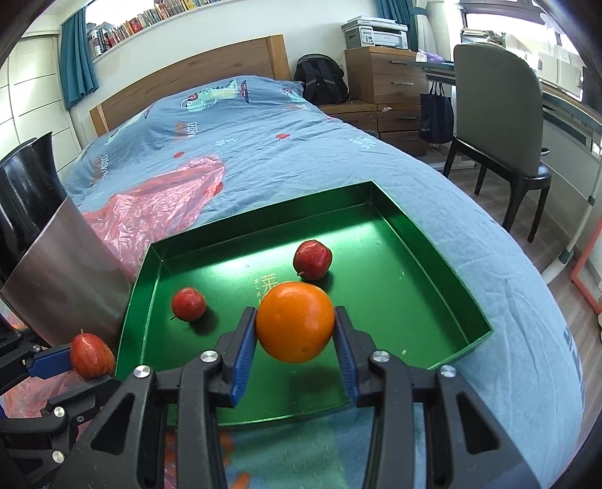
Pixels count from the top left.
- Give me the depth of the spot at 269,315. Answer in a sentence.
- Looking through the camera, the spot at 269,315 is about 10.0 cm away.
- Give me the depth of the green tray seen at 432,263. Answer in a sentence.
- In camera coordinates, the green tray seen at 432,263 has a depth of 17.8 cm.
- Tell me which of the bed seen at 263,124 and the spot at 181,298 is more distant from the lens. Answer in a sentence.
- Of the bed seen at 263,124 and the spot at 181,298, the one sitting further away is the bed seen at 263,124.
